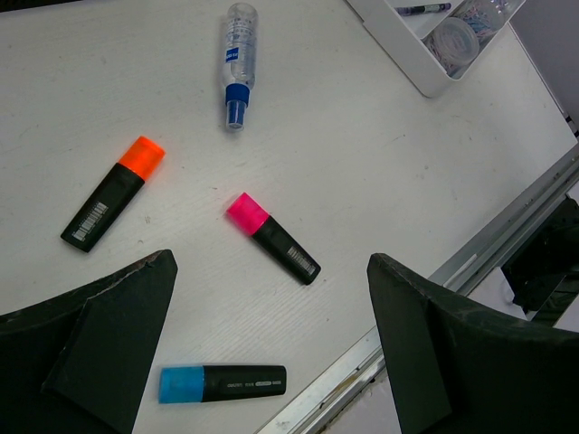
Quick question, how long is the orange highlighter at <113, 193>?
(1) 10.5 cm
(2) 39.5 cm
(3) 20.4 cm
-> (1) 10.5 cm
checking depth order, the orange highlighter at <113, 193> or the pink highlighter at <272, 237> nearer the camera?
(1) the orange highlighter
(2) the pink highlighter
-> (1) the orange highlighter
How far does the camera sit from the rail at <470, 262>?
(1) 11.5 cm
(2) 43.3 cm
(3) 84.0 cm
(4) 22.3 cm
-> (2) 43.3 cm
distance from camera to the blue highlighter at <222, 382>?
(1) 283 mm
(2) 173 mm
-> (1) 283 mm
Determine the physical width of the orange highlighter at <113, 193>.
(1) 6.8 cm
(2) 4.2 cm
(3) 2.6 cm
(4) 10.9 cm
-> (3) 2.6 cm
